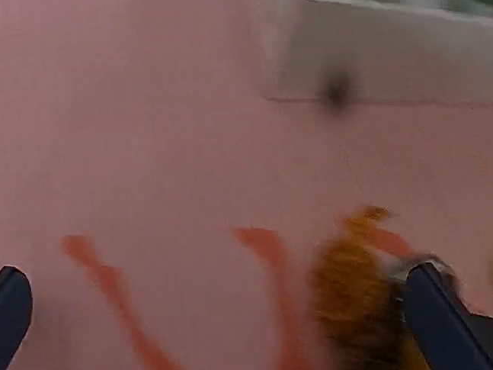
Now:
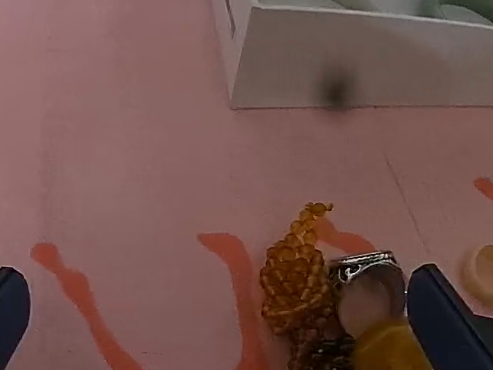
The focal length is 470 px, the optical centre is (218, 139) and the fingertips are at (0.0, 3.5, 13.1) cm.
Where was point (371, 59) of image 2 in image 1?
[408, 55]
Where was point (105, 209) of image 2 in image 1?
[139, 201]
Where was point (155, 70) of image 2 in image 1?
[187, 58]
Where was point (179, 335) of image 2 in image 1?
[217, 332]
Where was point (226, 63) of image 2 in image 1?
[262, 54]
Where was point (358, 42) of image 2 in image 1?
[395, 37]
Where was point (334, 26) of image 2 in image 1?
[371, 19]
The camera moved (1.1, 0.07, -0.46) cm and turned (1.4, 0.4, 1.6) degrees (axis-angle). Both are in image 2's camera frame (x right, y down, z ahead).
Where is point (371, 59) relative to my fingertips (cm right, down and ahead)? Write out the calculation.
In image 1: (408, 55)
Lens distortion: too large to triangulate
Depth by eye ≈ 15.7 cm
Right of the camera ≈ 5.4 cm
Down from the camera ≈ -2.8 cm
Offset = (right, down, depth) - fingertips = (5.4, -2.8, 15.7) - (0.0, 3.5, 13.1) = (5.4, -6.3, 2.6) cm
Between the fingers? no
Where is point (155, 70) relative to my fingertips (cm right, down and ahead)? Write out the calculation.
In image 1: (187, 58)
Lens distortion: small
Without the rotation = (187, 58) rotated by (-1.4, -0.4, -1.6) degrees = (182, 71)
Disparity in x = 182 - 155 = 27 px
Pixels from centre = 182 - 218 = -36 px
Depth = (focal length * move right - pixels from centre * move ahead) / disparity = (470 * 1.1 - (-36) * (-0.46)) / 27 = (517 - 16.56) / 27 = 500.44 / 27 = 18.5 cm
Right of the camera = (x - centre x) * depth / focal length = (155 - 218) * 18.5 / 470 = -2.5 cm
Down from the camera = (y - centre y) * depth / focal length = (70 - 139) * 18.5 / 470 = -2.7 cm
Offset = (right, down, depth) - fingertips = (-2.5, -2.7, 18.5) - (0.0, 3.5, 13.1) = (-2.5, -6.2, 5.4) cm
Between the fingers? no
